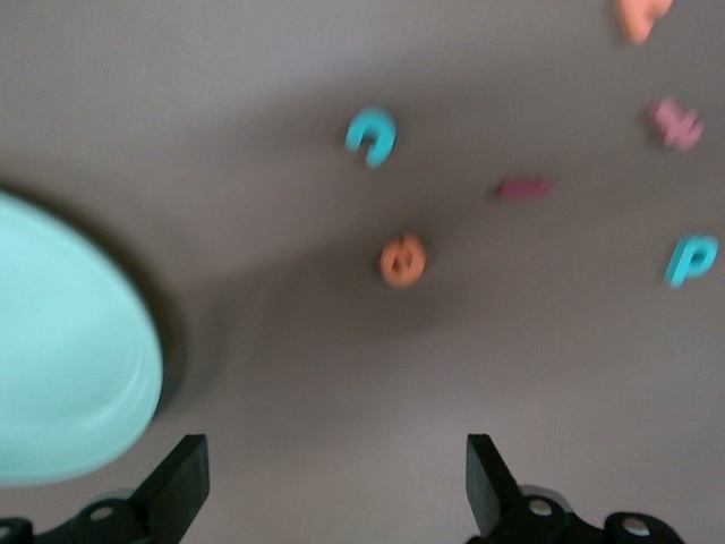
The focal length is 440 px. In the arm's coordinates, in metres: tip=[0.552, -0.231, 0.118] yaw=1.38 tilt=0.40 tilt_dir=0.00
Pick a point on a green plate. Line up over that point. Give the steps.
Green plate: pixel (82, 371)
Going straight down, the gripper lands at: (332, 284)
Gap right in the picture ~ -0.162 m
Gap up in the picture ~ -0.048 m
Picture right, in the arm's axes = (cos(yaw), sin(yaw)) = (cos(1.38), sin(1.38)) = (0.190, 0.982)
Picture up, in the arm's axes = (-sin(yaw), cos(yaw)) = (-0.982, 0.190)
Move = gap right * picture right + gap up * picture up = -0.162 * (0.190, 0.982) + (-0.048) * (-0.982, 0.190) = (0.016, -0.168) m
Goal = tip + move = (0.552, -0.231) + (0.016, -0.168) = (0.568, -0.399) m
Distance to move = sqrt(0.016**2 + (-0.168)**2) = 0.169 m
Lined up already (within 0.02 m)? 0.169 >= 0.02, so no
